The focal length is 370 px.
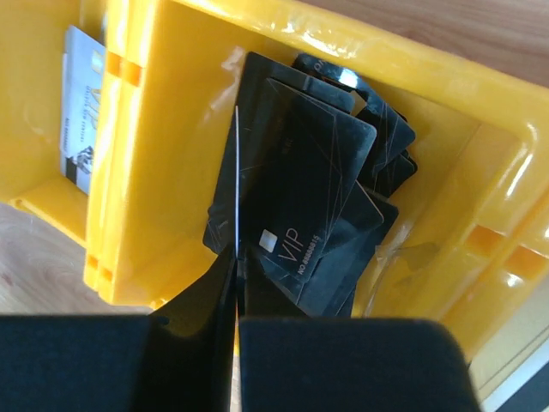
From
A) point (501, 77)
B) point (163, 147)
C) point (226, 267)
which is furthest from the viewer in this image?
point (163, 147)

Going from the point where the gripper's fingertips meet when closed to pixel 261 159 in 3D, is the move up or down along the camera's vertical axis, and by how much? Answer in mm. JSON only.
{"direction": "up", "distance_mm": 40}

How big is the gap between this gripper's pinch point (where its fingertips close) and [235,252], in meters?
0.02

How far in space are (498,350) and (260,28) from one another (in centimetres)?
17.8

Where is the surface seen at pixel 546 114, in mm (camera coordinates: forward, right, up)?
(78, 56, 19)

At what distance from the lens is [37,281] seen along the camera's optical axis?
1.134ft

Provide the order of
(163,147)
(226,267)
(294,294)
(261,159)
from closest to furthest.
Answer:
(226,267) → (163,147) → (261,159) → (294,294)

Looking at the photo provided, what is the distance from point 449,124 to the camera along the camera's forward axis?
147 mm

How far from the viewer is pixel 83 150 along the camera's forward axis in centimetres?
22.9

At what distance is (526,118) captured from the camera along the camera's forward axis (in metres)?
0.08

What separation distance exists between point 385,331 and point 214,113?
138 mm

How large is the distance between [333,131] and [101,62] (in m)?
0.14

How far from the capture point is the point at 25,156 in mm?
217

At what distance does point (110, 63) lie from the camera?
0.12 m

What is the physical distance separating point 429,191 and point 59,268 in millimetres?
310

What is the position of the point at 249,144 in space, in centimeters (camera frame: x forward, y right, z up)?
(16.8, -1.2, 2.8)

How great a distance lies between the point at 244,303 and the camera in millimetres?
89

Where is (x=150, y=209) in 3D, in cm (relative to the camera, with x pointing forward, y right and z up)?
(15.2, -5.2, -0.2)

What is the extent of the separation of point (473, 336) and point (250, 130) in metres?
0.11

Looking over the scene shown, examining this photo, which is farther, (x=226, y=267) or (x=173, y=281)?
(x=173, y=281)

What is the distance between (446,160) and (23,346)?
155 mm

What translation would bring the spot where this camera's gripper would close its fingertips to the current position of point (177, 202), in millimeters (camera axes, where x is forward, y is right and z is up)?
(18, -30, 20)

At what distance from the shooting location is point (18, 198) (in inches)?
8.99

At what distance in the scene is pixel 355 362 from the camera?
3.2 cm

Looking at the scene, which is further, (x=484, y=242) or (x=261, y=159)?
(x=261, y=159)

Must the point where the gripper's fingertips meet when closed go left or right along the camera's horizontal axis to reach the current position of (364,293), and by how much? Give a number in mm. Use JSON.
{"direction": "right", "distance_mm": 56}
